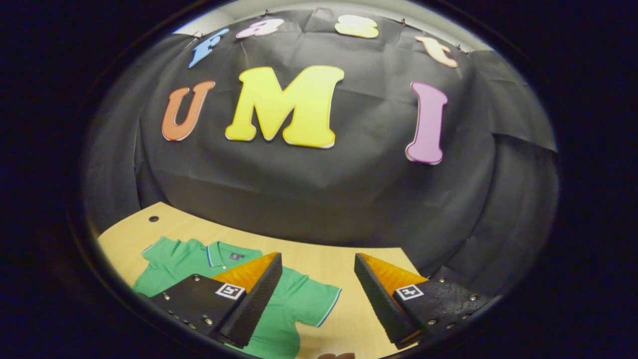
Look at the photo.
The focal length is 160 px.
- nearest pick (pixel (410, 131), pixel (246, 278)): pixel (246, 278)
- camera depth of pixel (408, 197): 18.3 inches
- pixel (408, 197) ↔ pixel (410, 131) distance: 9.5 inches
